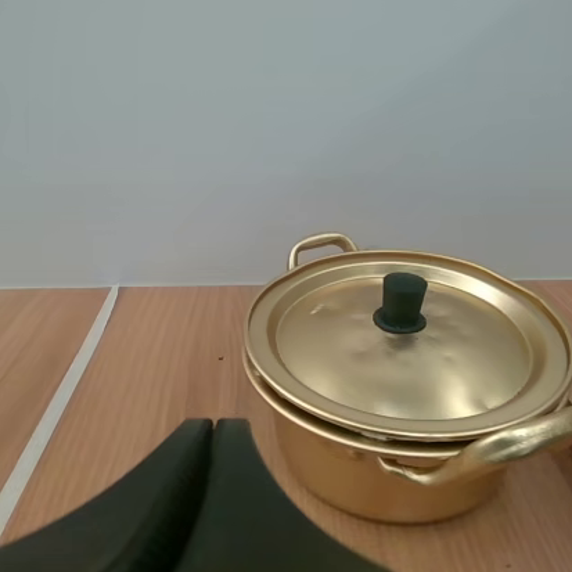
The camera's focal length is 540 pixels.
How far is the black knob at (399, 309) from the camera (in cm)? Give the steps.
Actual size: about 3.3 cm
Edge pixels: (399, 334), (401, 272)
Size in pixels = sqrt((401 - 399)^2 + (334 - 272)^2) = 62 px
Depth = focal length * actual size / size in pixels = 540 * 3.3 / 62 = 28.7 cm
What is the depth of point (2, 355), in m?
0.413
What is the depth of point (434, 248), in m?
0.484
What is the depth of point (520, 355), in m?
0.272
